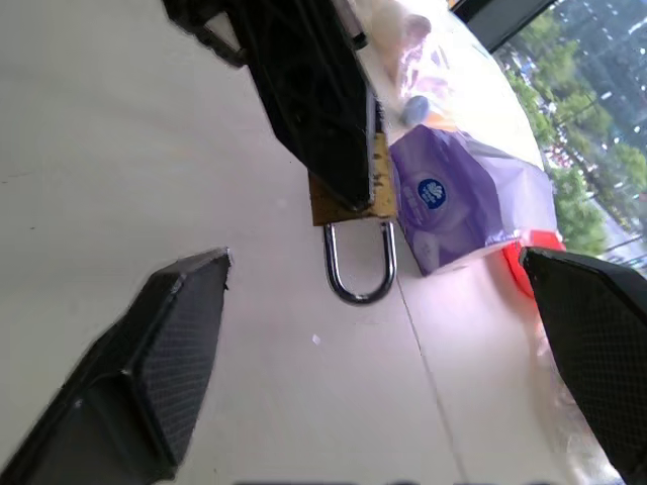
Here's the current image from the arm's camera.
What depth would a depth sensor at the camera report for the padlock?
Around 4.4 inches.
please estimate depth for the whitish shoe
I can't spot any whitish shoe.
